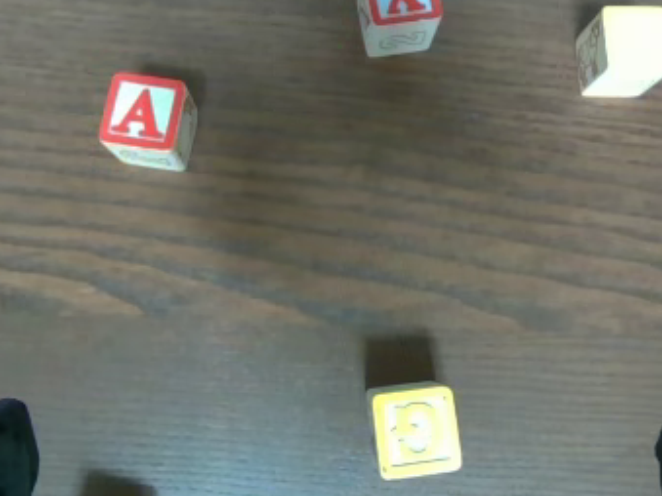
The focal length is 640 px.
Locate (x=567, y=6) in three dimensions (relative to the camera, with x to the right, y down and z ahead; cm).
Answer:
(11.3, -11.5, 29.5)

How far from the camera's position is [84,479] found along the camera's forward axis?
257mm

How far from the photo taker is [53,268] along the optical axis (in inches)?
10.59

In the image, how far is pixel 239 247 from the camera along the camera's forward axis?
273 mm

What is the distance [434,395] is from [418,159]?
4.09 inches

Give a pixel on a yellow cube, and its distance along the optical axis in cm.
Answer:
(414, 430), 23.5 cm

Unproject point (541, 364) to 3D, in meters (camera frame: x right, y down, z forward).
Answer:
(0.090, 0.049, 0.270)

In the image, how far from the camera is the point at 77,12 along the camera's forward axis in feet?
0.938

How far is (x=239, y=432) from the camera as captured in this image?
0.860 feet

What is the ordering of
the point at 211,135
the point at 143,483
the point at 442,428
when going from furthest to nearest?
the point at 211,135, the point at 143,483, the point at 442,428

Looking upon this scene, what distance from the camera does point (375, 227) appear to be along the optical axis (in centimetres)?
27.6

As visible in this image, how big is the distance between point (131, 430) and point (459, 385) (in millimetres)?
135

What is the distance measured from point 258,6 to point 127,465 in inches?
8.14

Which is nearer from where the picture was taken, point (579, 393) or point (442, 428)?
point (442, 428)

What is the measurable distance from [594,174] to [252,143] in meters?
0.154

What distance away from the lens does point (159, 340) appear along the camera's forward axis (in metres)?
0.266

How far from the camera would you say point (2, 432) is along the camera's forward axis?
90 mm

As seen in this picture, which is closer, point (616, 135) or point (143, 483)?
point (143, 483)
